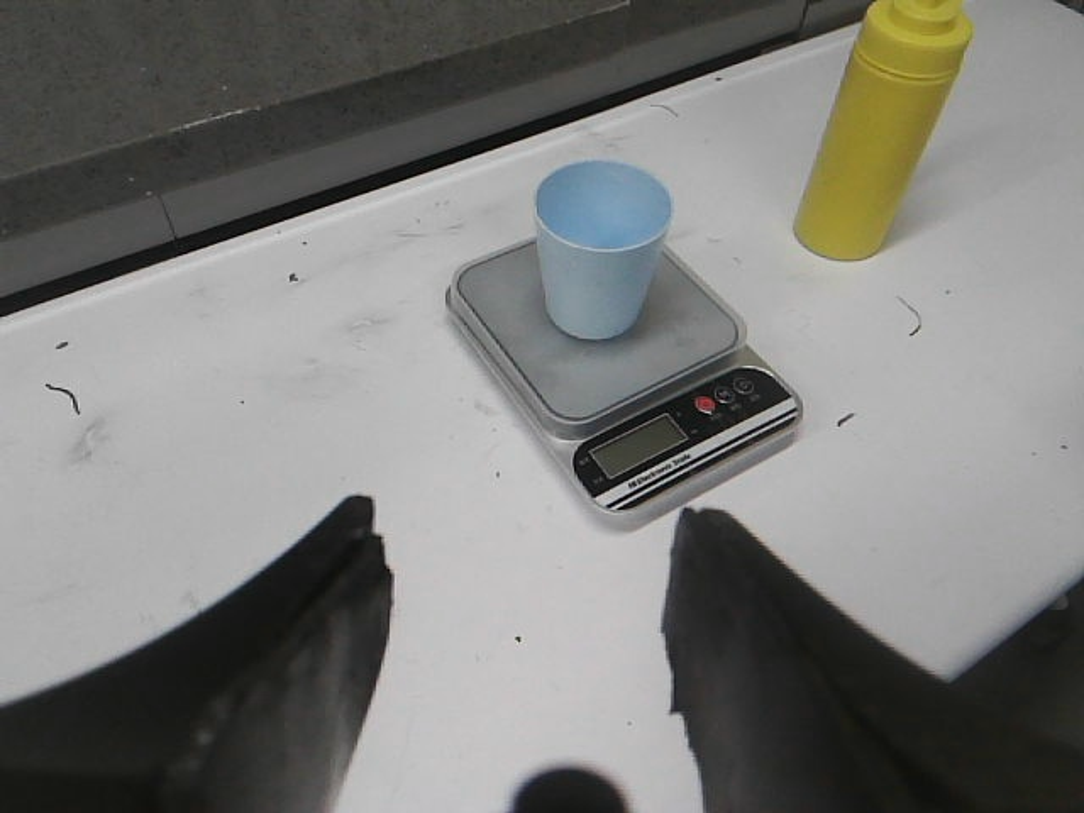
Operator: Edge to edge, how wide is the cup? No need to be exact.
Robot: 0.07 m
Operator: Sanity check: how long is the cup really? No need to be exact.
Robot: 0.10 m
